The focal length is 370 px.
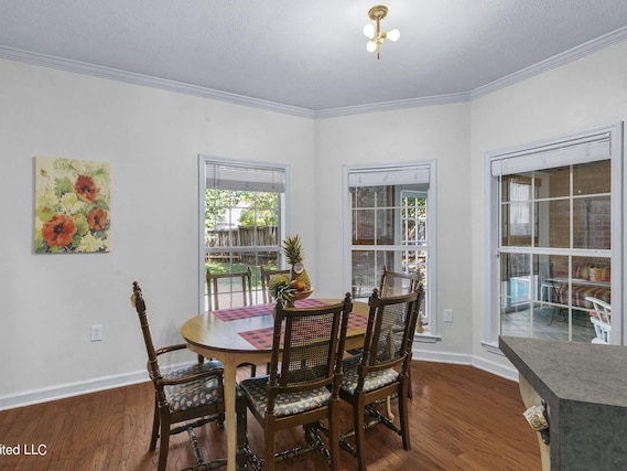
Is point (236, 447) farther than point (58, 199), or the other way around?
point (58, 199)

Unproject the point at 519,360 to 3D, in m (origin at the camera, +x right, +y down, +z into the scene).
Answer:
(0.50, 0.30, 0.90)

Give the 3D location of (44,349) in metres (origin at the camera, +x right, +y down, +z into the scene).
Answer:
(-2.10, 0.89, 2.79)

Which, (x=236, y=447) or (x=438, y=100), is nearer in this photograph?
(x=236, y=447)

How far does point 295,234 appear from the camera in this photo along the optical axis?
3.98 metres

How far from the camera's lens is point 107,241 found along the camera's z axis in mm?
3011

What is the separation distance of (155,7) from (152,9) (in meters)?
0.04

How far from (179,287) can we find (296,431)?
66.8 inches

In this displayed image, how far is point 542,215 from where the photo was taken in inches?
126

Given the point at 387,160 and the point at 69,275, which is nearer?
the point at 69,275

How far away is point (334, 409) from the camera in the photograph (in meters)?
1.90

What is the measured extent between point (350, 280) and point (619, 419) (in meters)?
3.40

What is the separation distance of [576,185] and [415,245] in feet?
4.85

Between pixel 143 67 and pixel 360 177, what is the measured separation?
2284 mm

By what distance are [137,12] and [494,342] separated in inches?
152

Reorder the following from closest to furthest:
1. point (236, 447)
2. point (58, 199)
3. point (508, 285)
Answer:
point (236, 447) < point (58, 199) < point (508, 285)

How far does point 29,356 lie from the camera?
2.74 meters

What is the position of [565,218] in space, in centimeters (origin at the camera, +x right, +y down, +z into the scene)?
(205, -13, 303)

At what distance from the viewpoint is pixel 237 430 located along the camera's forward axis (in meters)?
2.01

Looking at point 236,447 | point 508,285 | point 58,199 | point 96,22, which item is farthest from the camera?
point 508,285

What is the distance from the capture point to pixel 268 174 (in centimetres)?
386

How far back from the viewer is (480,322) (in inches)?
141

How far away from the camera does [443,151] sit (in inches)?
146
